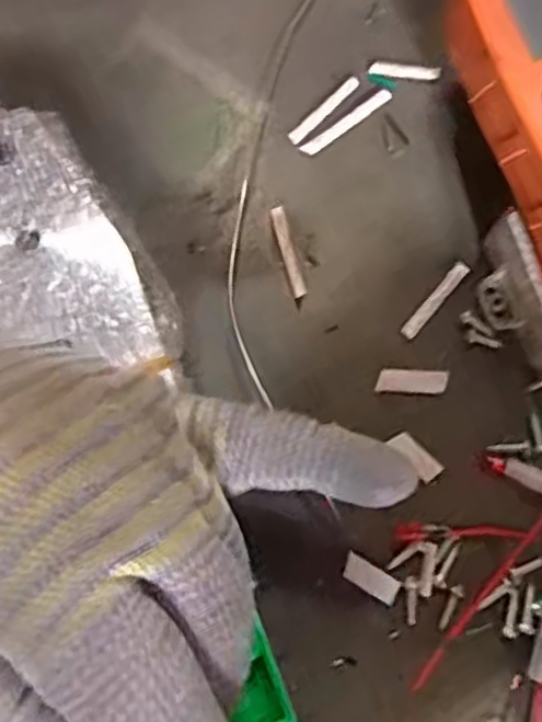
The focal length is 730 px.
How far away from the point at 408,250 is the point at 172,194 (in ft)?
0.291

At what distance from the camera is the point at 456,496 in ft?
0.817

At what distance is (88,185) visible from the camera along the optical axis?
24.4 centimetres

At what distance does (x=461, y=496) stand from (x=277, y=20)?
19.2cm

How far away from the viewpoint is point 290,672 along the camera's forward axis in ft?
0.796

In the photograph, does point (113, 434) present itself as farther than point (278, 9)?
No

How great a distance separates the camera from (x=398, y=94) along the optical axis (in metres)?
0.271

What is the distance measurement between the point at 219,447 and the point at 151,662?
5.6 centimetres

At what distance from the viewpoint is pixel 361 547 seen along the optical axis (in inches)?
9.66

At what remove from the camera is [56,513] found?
0.478 feet

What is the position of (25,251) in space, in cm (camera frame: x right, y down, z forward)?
(-7.8, -3.6, 23.7)

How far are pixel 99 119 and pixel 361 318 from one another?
0.397ft

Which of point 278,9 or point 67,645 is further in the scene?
point 278,9

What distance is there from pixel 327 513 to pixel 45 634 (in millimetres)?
121

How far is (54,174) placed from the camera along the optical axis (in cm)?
24.5

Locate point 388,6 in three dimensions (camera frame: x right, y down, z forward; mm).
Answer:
(47, -145, 277)

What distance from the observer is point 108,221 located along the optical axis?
24.1 cm

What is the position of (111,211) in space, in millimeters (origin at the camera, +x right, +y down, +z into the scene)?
(-53, -50, 243)

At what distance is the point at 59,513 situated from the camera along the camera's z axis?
14.6cm

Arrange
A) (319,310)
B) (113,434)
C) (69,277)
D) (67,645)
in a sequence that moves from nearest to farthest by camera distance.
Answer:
(67,645) < (113,434) < (69,277) < (319,310)

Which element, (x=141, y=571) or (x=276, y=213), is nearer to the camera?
(x=141, y=571)

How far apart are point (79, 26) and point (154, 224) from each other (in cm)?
8.3

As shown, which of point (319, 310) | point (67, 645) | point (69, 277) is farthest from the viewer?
point (319, 310)
